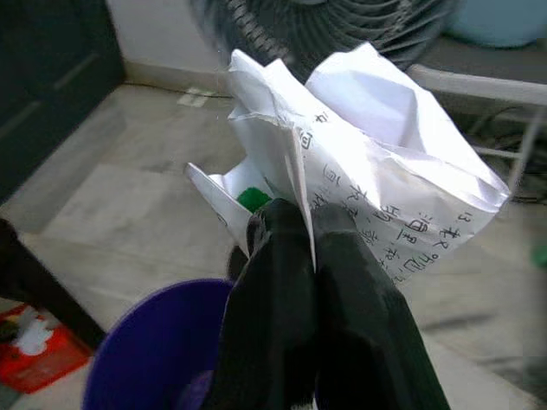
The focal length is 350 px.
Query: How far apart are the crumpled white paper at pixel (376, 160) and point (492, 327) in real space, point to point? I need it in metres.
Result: 0.879
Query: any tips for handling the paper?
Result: Grip lightly so it doesn't tear
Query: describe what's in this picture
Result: A black gripper holds a crumpled white sheet with handwriting on it, with a purple bin below and a fan in the background.
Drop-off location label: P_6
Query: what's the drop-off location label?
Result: The drop-off location label is P_6.
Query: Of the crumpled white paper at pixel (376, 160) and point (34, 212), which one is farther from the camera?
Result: point (34, 212)
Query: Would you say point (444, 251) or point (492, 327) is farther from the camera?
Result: point (492, 327)
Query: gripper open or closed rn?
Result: Closed, pinching the paper
